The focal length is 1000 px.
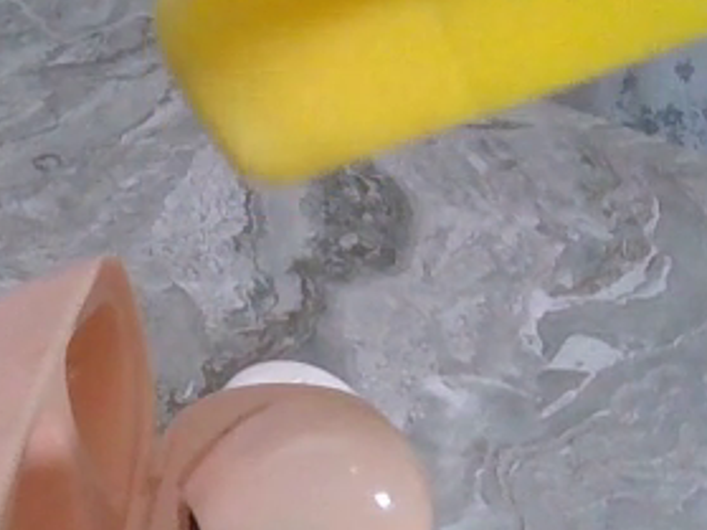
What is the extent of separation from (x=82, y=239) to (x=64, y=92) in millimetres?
119

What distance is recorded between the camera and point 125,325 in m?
0.084

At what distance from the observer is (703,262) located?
18.85 inches

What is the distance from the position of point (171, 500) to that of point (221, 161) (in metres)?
0.385

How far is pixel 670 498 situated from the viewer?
13.49 inches

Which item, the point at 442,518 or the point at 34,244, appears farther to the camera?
the point at 34,244

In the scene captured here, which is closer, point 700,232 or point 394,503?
point 394,503

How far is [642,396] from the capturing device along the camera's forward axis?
385 mm

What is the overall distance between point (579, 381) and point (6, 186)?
239mm

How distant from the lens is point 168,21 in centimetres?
7.0

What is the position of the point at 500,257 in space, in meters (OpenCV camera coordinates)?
(0.063, -0.003, 0.441)

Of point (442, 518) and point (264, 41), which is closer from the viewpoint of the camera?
point (264, 41)

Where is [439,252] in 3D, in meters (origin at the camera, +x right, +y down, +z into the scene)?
(0.036, -0.005, 0.434)

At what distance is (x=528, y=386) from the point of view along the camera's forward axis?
0.372m

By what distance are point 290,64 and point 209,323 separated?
0.293 m

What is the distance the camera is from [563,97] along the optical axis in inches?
26.02

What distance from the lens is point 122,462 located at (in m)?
0.078

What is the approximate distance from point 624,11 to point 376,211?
36.5 cm

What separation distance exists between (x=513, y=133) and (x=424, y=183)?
0.292 feet

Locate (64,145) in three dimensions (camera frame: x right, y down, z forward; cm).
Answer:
(-12.7, -5.2, 43.1)

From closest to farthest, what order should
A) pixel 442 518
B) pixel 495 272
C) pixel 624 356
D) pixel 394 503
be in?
pixel 394 503
pixel 442 518
pixel 624 356
pixel 495 272

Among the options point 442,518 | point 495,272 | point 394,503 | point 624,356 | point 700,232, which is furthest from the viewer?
point 700,232

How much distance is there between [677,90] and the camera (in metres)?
0.646
